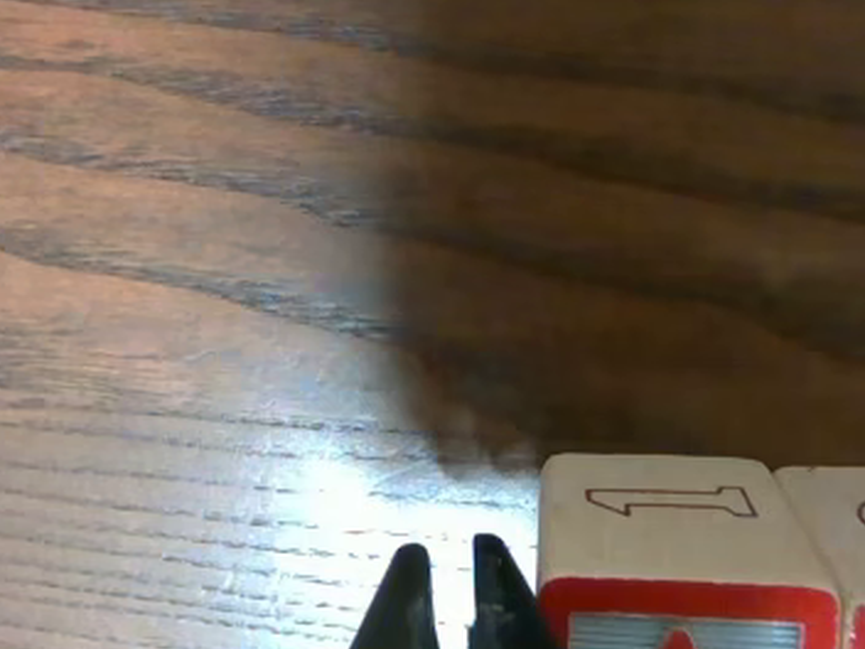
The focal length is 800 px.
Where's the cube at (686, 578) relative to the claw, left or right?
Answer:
right
